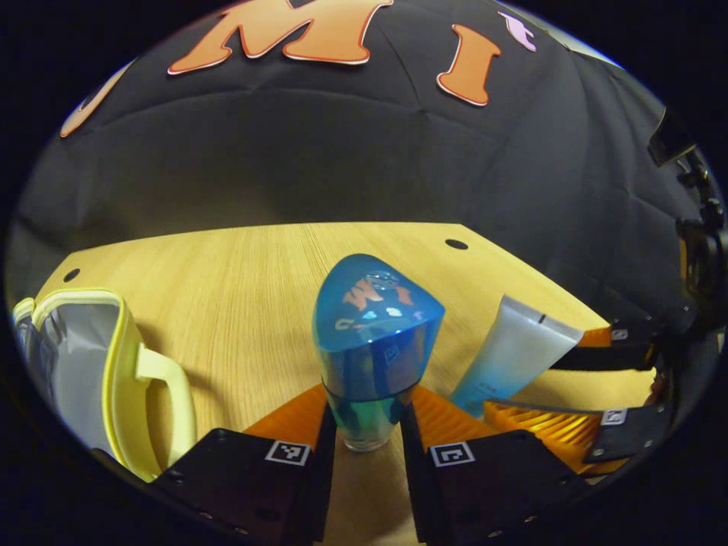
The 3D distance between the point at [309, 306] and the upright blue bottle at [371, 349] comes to 0.215 m.
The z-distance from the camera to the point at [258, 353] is 0.197 m.
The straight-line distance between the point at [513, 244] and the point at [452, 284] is 0.574 m.
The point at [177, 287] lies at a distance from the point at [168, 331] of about 0.089 m.
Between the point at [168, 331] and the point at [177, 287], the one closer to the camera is the point at [168, 331].
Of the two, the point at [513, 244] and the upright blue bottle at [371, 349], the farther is the point at [513, 244].
